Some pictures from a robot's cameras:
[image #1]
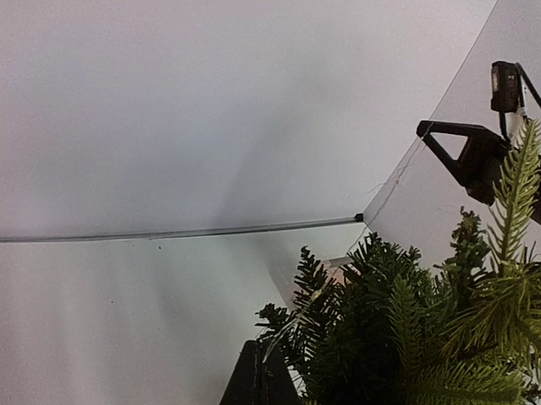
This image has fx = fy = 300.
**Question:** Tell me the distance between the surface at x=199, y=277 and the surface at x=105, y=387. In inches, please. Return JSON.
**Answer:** {"value_in": 9.6}

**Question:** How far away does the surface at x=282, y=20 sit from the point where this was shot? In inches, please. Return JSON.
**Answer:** {"value_in": 14.6}

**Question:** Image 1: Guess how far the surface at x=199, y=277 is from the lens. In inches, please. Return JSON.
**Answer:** {"value_in": 19.5}

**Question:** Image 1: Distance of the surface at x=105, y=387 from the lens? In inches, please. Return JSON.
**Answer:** {"value_in": 11.4}

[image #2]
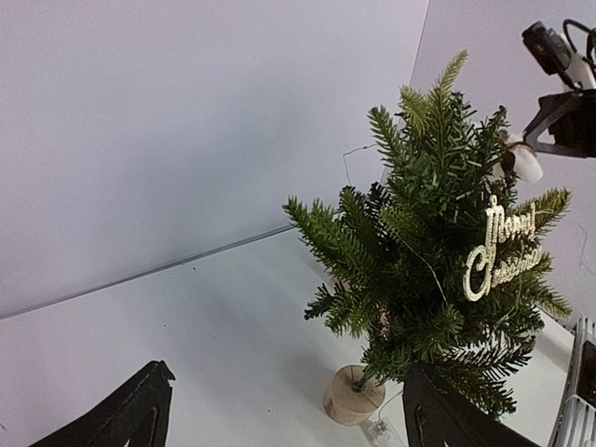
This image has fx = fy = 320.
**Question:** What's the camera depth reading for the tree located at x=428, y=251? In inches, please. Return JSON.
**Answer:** {"value_in": 7.0}

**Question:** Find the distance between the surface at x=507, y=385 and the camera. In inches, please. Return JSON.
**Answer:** {"value_in": 16.7}

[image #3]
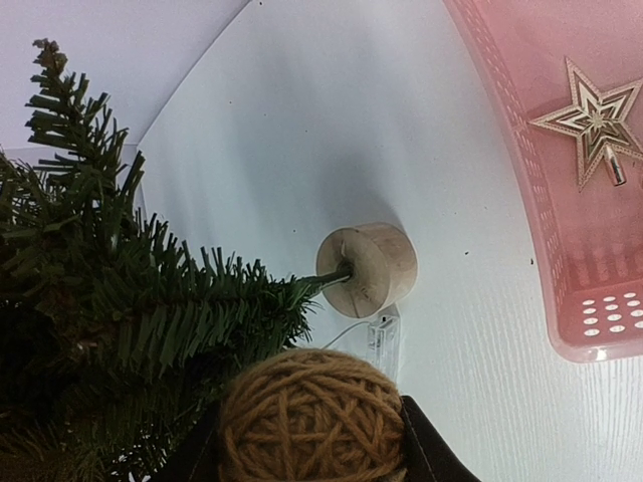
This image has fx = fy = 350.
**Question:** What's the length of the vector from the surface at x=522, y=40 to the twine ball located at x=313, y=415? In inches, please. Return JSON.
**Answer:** {"value_in": 10.6}

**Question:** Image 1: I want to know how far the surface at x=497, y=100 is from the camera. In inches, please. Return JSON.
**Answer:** {"value_in": 9.5}

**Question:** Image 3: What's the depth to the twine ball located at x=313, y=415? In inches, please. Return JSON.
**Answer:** {"value_in": 2.8}

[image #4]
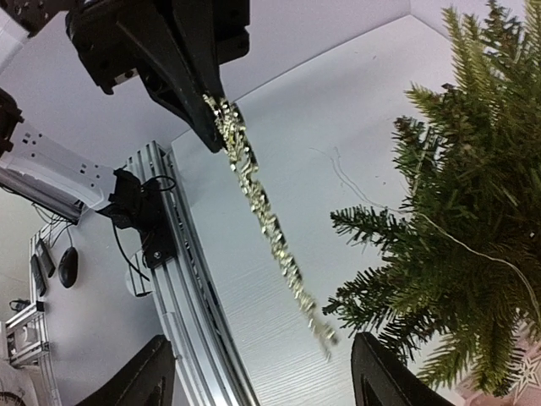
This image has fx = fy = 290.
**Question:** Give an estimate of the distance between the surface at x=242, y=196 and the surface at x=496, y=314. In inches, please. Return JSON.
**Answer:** {"value_in": 18.2}

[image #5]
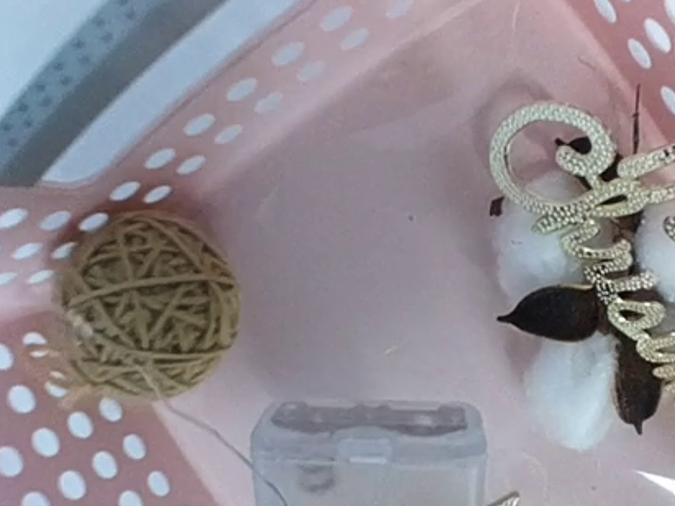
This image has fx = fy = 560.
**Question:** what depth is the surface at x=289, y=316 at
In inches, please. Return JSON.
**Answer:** {"value_in": 7.0}

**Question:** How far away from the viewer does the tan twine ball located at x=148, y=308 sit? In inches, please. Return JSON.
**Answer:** {"value_in": 5.4}

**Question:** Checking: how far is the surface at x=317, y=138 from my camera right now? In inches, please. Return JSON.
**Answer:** {"value_in": 6.7}

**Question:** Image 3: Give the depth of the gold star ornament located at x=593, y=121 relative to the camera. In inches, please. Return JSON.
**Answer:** {"value_in": 6.6}

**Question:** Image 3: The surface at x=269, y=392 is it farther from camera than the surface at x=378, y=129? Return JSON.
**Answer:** {"value": false}

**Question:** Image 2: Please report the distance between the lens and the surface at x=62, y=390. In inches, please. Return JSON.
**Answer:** {"value_in": 12.2}

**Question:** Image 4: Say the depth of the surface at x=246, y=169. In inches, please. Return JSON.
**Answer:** {"value_in": 4.3}

